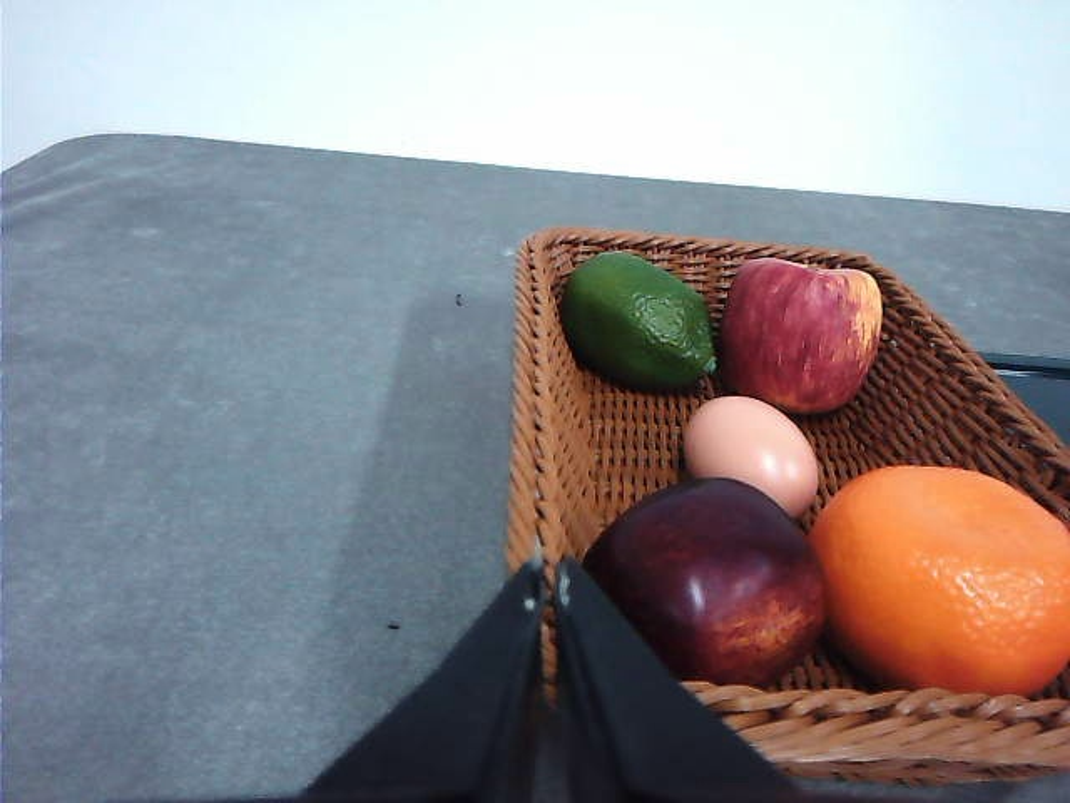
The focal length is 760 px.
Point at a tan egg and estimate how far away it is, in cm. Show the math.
Location: (751, 454)
Edge pixels: (688, 423), (818, 476)
Size in pixels = √((818 - 688)² + (476 - 423)²) = 140 px
Physical size ≈ 5.3 cm
Distance from the camera = focal length · physical size / size in pixels = 760 · 5.3 / 140 = 28.8 cm
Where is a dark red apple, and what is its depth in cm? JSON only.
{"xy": [711, 577], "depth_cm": 19.8}
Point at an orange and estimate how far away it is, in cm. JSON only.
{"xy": [945, 577], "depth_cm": 20.7}
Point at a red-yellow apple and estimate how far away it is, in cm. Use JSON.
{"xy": [801, 332], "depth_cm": 33.1}
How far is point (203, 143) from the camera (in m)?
0.676
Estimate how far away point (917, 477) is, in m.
0.240
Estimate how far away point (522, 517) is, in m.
0.213
